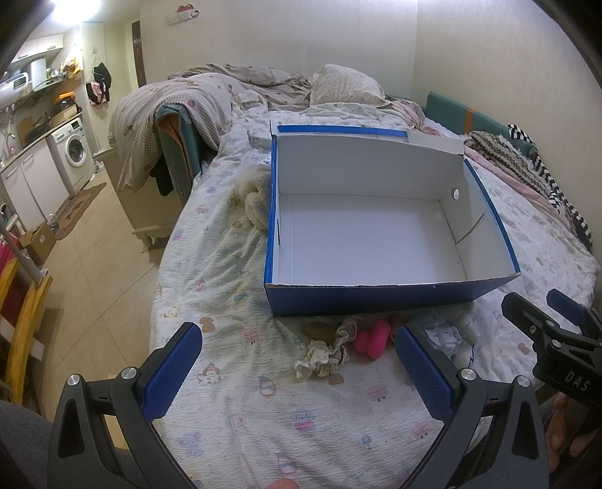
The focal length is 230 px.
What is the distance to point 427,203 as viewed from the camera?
40.0 cm

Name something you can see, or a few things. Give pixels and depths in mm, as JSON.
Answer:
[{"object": "pillow", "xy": [346, 88], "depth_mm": 977}, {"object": "empty blue box", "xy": [376, 301], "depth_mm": 239}, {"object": "frilly cream doll", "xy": [324, 356], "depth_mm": 218}, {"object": "cream fluffy toy", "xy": [254, 203], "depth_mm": 363}]

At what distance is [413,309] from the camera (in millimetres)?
286

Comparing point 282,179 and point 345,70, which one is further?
point 345,70

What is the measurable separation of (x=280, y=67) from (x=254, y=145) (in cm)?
116.8

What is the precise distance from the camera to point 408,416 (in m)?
0.193

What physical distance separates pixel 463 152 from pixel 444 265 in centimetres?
20.8

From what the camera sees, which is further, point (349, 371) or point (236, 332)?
point (236, 332)

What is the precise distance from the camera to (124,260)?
0.962 meters

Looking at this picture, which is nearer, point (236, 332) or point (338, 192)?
point (236, 332)

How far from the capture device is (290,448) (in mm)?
175

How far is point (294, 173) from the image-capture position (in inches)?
14.14

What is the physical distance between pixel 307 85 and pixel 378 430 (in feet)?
5.330

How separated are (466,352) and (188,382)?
1.084 ft

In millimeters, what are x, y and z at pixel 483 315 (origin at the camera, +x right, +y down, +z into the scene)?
(296, 95, 276)

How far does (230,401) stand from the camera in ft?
0.692

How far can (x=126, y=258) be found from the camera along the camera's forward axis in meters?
0.973

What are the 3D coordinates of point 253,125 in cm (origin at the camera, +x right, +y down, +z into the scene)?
(-18.0, -52.3, 81.5)
